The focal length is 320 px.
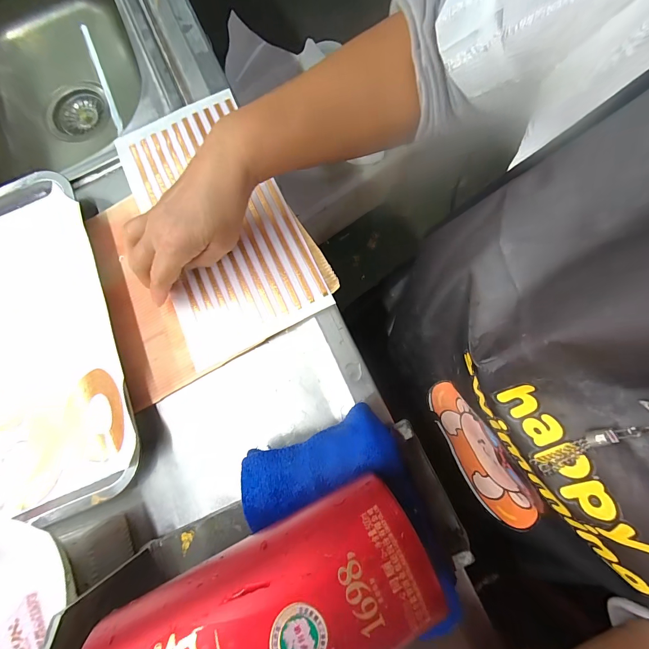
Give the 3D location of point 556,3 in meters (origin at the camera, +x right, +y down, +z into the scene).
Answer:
(0.102, -0.141, 0.140)

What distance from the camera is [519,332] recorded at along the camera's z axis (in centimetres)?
16.2

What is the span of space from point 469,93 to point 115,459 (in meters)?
0.419

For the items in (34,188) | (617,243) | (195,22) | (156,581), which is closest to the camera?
(617,243)

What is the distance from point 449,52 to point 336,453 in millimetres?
289

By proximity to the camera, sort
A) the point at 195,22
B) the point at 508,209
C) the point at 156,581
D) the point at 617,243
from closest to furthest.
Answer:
the point at 617,243, the point at 508,209, the point at 156,581, the point at 195,22

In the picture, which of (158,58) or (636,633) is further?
(158,58)

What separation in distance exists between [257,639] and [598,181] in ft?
0.844

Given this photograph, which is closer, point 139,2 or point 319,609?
point 319,609

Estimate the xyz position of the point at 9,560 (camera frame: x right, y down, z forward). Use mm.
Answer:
(-224, 167, 227)

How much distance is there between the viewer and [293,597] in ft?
0.513

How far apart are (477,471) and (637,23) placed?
0.968ft

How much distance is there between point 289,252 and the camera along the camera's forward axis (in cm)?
31.8

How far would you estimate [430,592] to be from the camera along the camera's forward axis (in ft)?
0.539

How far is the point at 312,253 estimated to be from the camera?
1.025ft

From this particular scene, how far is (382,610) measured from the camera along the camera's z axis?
0.154m

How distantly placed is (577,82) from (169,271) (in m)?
0.280

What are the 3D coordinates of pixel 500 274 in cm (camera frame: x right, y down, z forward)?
(9.8, -2.8, 17.8)

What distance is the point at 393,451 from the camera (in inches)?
9.06

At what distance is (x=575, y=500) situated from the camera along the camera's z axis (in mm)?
168

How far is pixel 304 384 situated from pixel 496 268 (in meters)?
0.190

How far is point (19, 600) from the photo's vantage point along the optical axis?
229 millimetres

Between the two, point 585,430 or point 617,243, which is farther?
point 585,430
